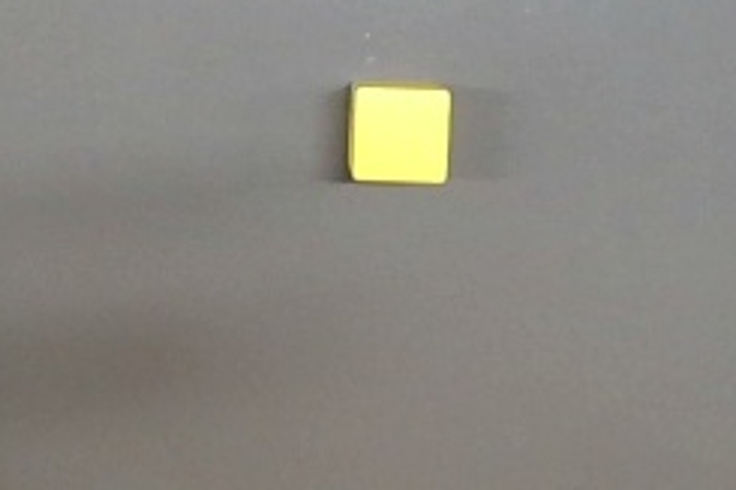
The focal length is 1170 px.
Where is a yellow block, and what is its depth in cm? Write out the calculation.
Location: (398, 121)
Edge pixels: (349, 133), (449, 133)
Size in the image = 449 − 349 = 100 px
Real size ≈ 5.4 cm
Depth = focal length × real size ÷ size in the image = 1170 × 5.4 ÷ 100 = 63.2 cm
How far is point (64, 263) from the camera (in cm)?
68.6
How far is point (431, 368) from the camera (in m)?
0.686
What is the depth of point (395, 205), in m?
0.674
